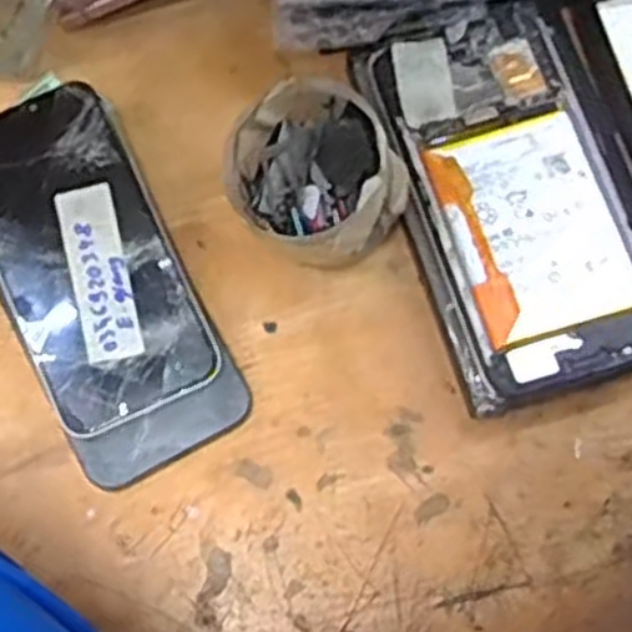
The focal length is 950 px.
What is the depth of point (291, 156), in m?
0.377
